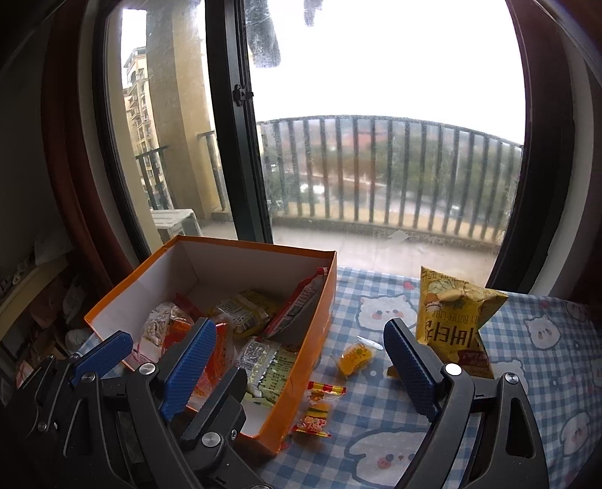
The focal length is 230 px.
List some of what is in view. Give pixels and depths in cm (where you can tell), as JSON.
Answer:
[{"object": "chip bag", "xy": [455, 324], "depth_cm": 22.5}, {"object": "blue-and-white checked tablecloth", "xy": [535, 361]}, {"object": "box", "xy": [301, 339]}]

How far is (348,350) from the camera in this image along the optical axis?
0.272m

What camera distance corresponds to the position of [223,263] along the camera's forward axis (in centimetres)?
37.8

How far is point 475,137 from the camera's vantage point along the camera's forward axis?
0.389m

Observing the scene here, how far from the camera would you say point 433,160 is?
470mm

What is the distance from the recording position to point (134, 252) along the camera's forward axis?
1.062m

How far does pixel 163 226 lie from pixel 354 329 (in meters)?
1.510

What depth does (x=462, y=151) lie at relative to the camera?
0.425 m

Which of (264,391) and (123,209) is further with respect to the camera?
(123,209)

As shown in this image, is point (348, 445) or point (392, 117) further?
point (392, 117)

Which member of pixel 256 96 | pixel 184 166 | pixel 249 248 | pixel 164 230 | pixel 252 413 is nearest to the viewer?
pixel 252 413

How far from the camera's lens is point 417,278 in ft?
1.319

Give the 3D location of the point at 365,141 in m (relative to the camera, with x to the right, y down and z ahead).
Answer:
(0.155, -0.250, 0.512)

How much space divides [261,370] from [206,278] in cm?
24.1

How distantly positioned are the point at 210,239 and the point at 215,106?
0.378 m

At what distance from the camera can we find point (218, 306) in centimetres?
32.7

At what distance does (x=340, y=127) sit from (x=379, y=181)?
0.166 meters

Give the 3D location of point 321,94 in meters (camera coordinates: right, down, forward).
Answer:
(0.050, -0.365, 0.479)
